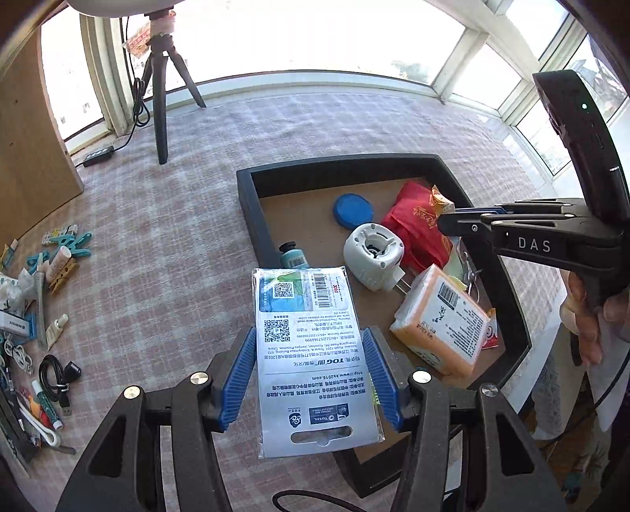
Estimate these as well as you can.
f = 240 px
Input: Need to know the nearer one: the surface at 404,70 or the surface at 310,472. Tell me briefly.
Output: It's the surface at 310,472.
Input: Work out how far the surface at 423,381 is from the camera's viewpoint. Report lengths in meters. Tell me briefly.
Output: I'd estimate 0.073 meters.
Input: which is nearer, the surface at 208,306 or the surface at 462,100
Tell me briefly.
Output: Closer: the surface at 208,306
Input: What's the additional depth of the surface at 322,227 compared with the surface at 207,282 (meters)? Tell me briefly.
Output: About 0.045 meters.
